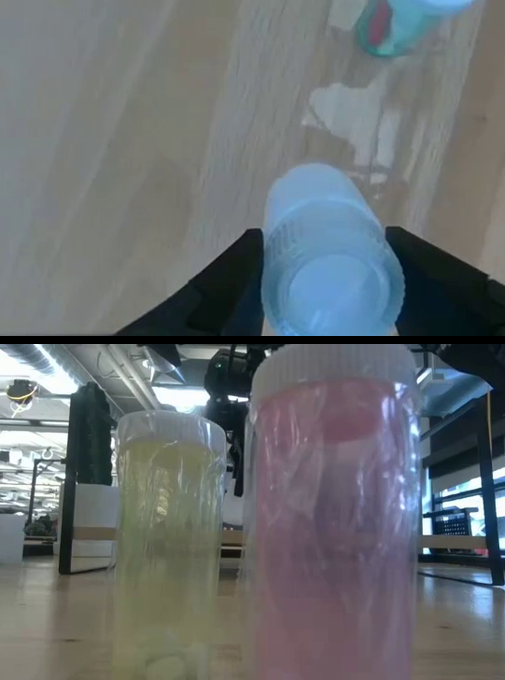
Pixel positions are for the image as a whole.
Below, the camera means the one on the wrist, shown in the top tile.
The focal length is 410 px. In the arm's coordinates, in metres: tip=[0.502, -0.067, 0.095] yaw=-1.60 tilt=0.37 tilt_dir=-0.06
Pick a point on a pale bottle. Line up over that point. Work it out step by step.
Pale bottle: at (329, 271)
Spot straight below the gripper: (327, 248)
Offset right in the picture ≈ -0.002 m
Offset up in the picture ≈ 0.000 m
Picture right, in the arm's axes = (cos(yaw), sin(yaw)) = (cos(-1.60), sin(-1.60)) = (-0.029, -1.000)
Picture up, in the arm's axes = (-sin(yaw), cos(yaw)) = (1.000, -0.029)
Move = offset right × picture right + offset up × picture up = -0.002 × (-0.029, -1.000) + 0.000 × (1.000, -0.029) = (0.000, 0.002) m
New position = tip + move = (0.502, -0.067) + (0.000, 0.002) = (0.502, -0.065) m
Length of the move = √(0.000² + 0.002²) = 0.002 m
Lined up already (within 0.02 m)? 0.002 < 0.02, so yes
